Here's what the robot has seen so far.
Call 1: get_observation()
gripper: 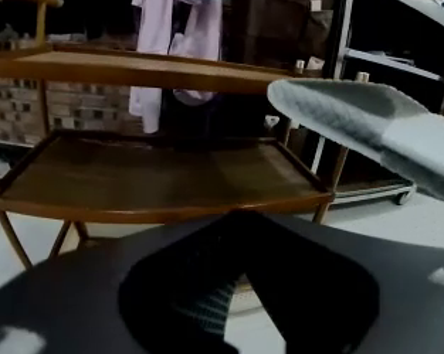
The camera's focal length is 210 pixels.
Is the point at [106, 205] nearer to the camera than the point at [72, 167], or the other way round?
The point at [106, 205], it seems.

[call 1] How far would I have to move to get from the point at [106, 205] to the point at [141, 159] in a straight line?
I get 16.4 cm.

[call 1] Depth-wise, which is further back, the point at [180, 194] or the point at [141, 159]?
The point at [141, 159] is the more distant one.

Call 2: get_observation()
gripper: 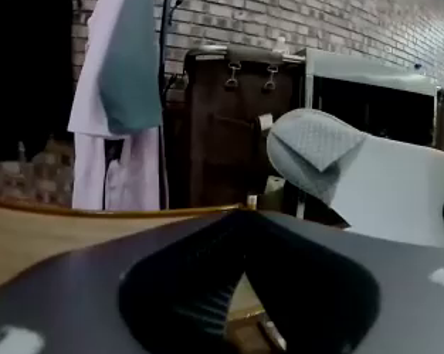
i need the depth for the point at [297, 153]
The point at [297, 153] sits about 28.6 cm away.

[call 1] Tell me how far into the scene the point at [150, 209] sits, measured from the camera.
Maybe 34.9 cm.

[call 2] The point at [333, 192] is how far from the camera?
About 24.6 cm from the camera.

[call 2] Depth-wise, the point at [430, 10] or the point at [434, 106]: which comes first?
The point at [434, 106].

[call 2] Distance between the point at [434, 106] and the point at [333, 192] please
Best guess: 93.8 cm.

